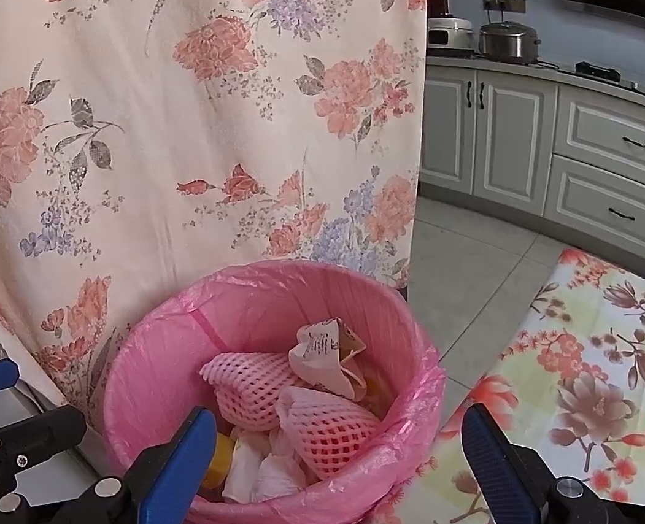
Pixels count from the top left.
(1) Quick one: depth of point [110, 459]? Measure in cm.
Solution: 19.2cm
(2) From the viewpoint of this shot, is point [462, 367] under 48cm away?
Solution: no
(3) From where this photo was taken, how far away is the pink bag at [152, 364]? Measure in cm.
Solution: 29.9cm
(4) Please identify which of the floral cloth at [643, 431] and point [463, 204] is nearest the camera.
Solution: the floral cloth at [643, 431]
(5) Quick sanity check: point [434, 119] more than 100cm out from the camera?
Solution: yes
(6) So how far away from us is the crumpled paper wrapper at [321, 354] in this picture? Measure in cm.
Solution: 32.1cm
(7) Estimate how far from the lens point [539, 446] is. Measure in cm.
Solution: 23.0cm
